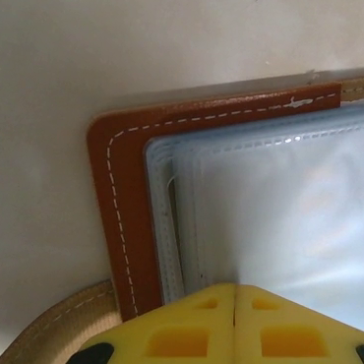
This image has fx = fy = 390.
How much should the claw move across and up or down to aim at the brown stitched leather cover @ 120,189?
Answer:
Left by 0.024 m, up by 0.032 m.
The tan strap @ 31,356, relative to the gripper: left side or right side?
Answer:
Left.
